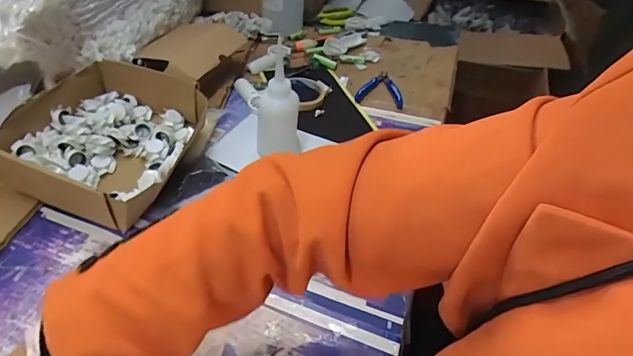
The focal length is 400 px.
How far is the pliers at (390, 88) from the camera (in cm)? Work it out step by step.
Opposite edges: (354, 97), (403, 97)
Actual span across the view ≈ 8.7 cm
Span in pixels = 403 - 354 = 49 px
Distance from the camera = focal length · actual span / span in pixels = 400 · 8.7 / 49 = 71.0 cm
